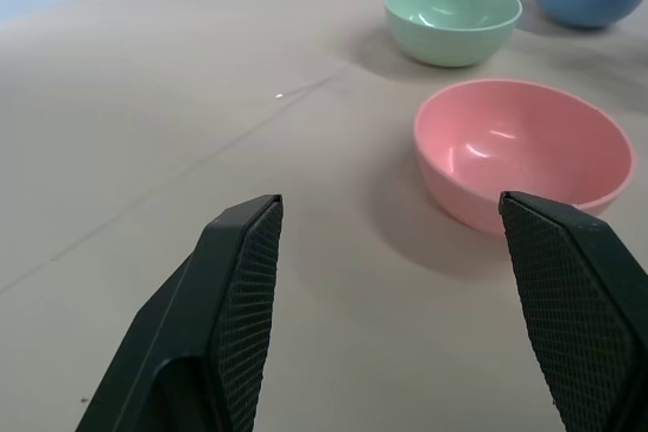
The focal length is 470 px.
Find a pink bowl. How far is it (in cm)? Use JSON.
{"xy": [493, 137], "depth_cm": 34.4}
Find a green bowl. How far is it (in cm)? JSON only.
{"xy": [445, 5], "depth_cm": 50.1}
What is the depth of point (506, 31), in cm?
40.9
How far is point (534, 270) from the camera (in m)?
0.087
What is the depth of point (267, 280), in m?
0.087
